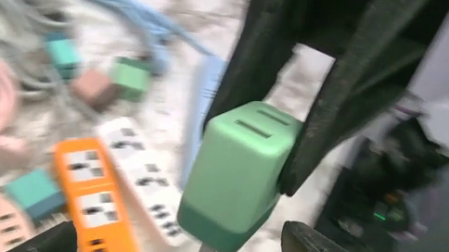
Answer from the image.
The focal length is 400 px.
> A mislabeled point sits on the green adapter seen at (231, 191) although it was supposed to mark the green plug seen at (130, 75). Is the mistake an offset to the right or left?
right
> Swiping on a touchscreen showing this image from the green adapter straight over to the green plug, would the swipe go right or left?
left
